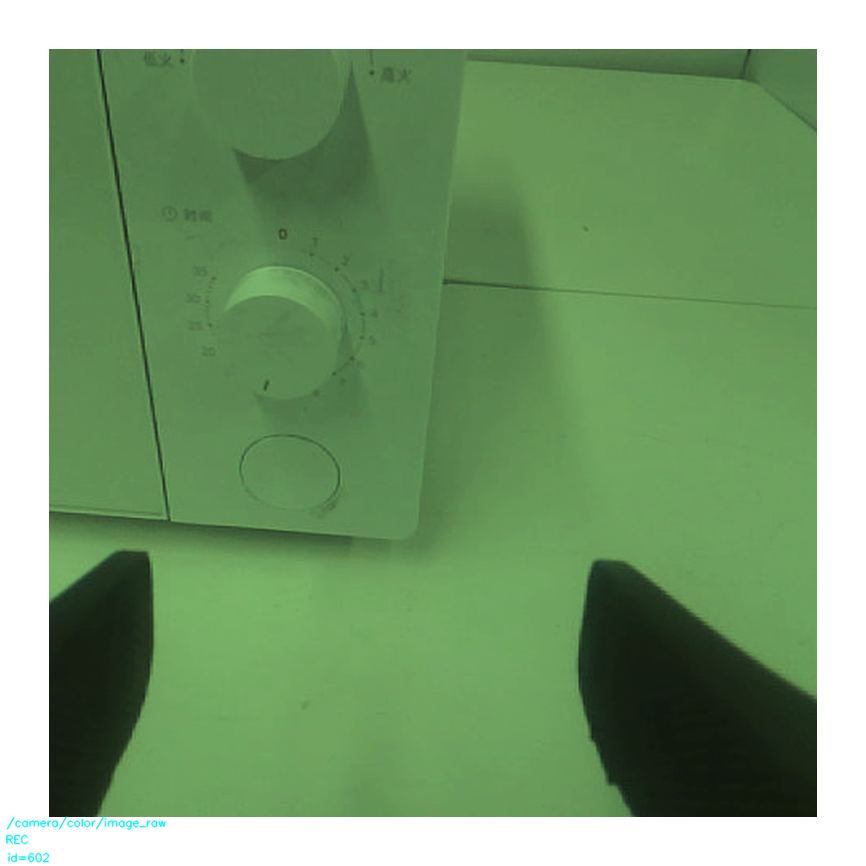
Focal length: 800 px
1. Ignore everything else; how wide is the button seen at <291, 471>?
Around 35 millimeters.
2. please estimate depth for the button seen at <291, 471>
Around 279 millimeters.
